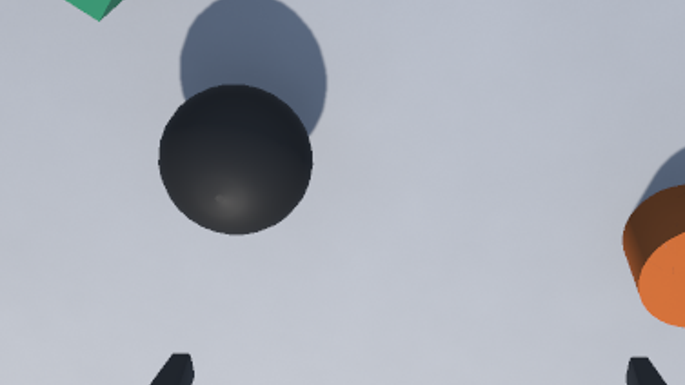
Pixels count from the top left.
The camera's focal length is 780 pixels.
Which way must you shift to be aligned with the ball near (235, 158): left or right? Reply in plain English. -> The ball near (235, 158)? left.
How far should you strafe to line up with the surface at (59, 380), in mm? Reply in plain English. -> Best guess: 129 mm left.
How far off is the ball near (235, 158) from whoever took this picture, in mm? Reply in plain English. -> 190 mm, roughly.
